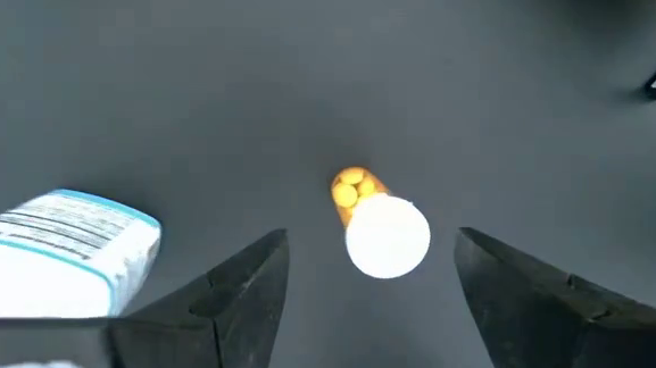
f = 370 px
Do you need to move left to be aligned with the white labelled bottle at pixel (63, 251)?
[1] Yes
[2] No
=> 1
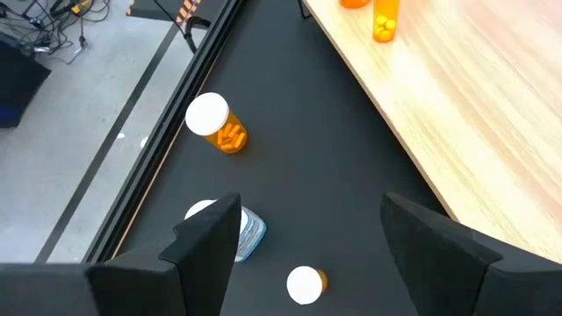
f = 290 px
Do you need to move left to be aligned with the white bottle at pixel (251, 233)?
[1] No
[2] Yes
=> 2
